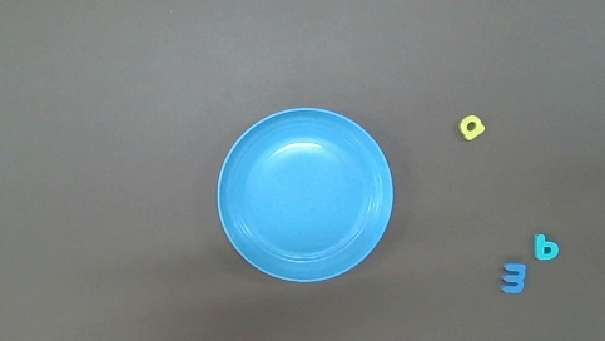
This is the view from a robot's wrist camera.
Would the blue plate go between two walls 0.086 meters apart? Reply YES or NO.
NO.
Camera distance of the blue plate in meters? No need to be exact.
0.57 meters.
